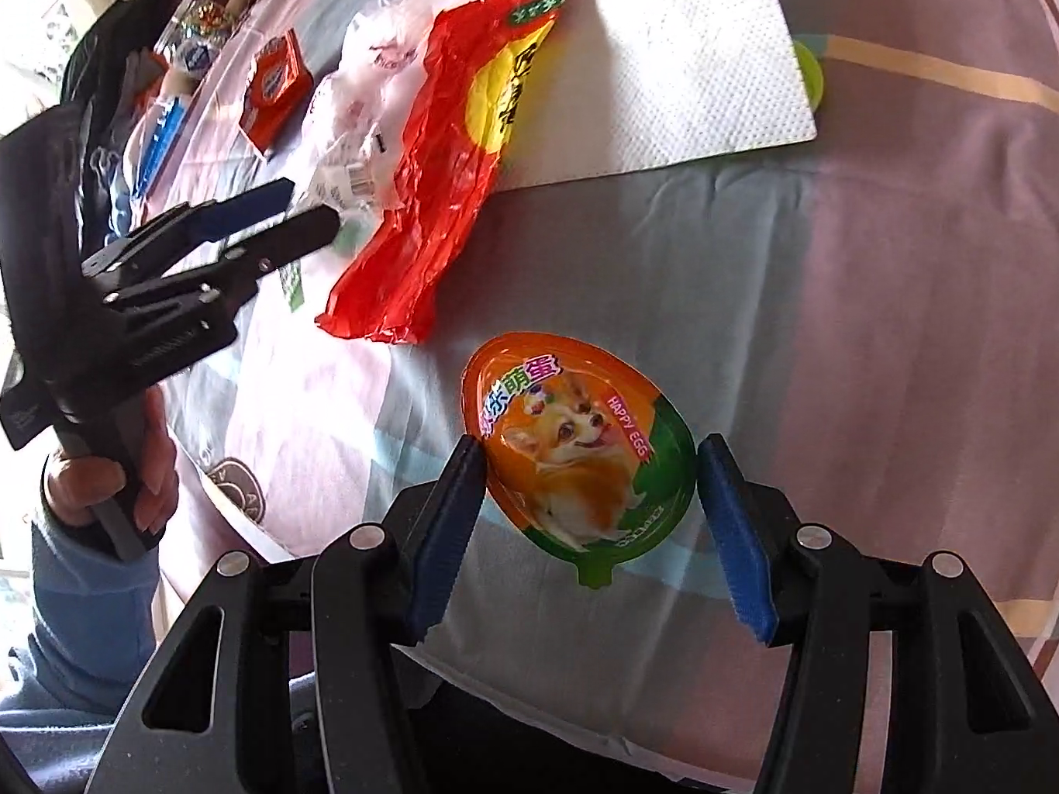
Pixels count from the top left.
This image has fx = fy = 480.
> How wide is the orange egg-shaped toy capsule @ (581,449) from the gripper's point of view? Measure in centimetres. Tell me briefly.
Something like 6.6cm.
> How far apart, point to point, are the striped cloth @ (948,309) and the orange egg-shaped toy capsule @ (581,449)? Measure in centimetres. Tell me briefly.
It comes to 12.7cm.
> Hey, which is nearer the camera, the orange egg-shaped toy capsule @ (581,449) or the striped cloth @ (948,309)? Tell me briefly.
The orange egg-shaped toy capsule, it seems.
